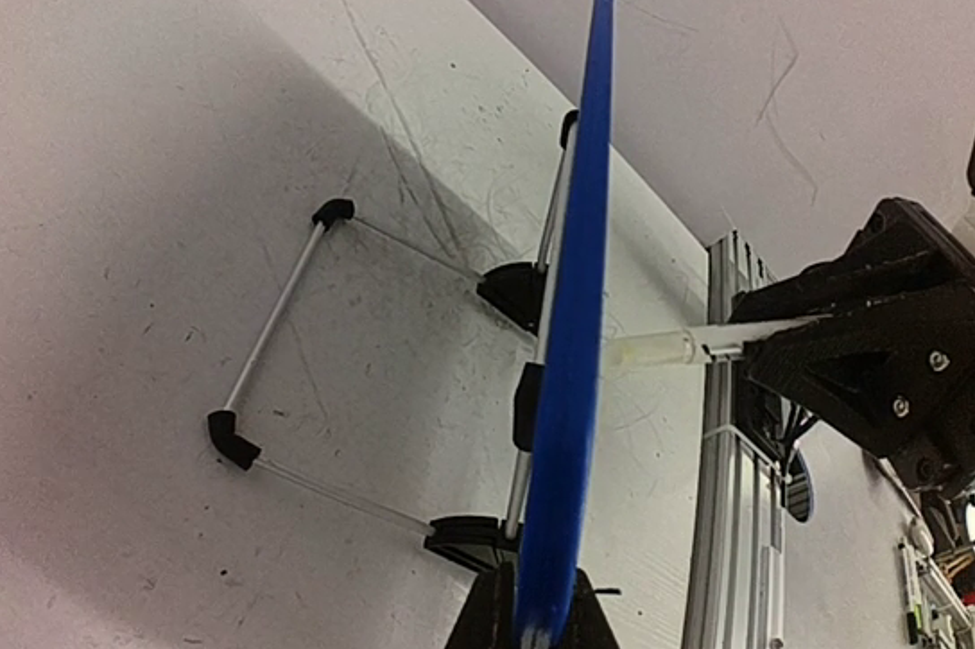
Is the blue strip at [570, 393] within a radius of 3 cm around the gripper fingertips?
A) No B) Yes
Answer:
A
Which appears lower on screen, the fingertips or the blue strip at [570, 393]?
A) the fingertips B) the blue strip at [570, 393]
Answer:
A
